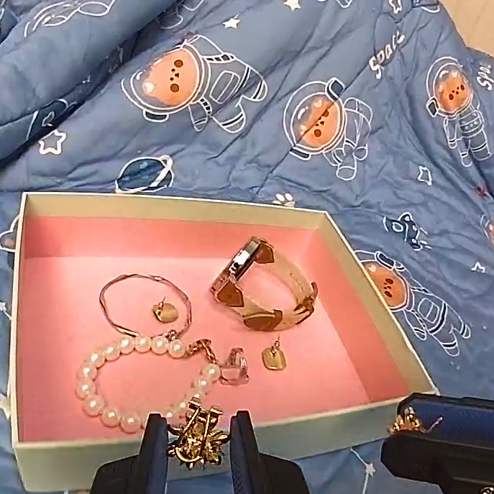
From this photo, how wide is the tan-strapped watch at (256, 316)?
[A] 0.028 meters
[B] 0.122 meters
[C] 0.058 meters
[C]
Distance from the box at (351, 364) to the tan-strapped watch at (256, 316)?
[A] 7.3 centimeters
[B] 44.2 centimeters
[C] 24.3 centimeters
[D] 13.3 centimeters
[A]
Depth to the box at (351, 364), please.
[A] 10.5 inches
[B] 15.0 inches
[A]
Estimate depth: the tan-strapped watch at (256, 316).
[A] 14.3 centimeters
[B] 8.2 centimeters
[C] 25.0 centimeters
[C]
